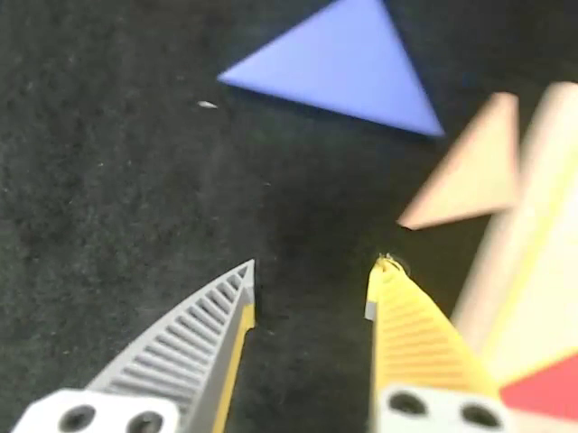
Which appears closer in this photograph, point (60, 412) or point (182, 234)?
point (60, 412)

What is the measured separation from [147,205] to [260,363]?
0.221 feet

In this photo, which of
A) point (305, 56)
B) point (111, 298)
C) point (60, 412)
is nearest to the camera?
point (60, 412)

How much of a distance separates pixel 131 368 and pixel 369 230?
8.1 cm

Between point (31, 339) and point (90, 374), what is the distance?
0.077 ft

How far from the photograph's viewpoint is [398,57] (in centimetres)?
11.4

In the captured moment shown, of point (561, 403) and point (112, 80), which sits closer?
point (112, 80)

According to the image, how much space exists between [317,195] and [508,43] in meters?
0.071

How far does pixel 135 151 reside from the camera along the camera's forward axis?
0.126 m

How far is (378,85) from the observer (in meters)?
0.116

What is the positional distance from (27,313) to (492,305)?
0.515ft

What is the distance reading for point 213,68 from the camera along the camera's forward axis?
0.121m

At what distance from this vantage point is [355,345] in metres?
0.143

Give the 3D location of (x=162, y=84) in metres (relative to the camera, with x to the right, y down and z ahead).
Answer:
(-0.035, -0.037, 0.122)

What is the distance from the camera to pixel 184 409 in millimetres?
75

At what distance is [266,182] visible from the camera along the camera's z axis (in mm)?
129

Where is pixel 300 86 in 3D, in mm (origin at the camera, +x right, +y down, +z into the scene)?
(6, -36, 117)

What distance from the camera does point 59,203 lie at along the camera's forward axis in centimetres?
13.0

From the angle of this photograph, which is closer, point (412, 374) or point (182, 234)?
point (412, 374)

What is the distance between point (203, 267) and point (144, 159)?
0.129 feet

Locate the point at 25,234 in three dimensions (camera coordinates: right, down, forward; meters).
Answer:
(-0.081, 0.007, 0.132)

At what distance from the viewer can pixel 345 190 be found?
5.12 inches

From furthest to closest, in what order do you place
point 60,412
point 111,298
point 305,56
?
point 111,298 > point 305,56 > point 60,412
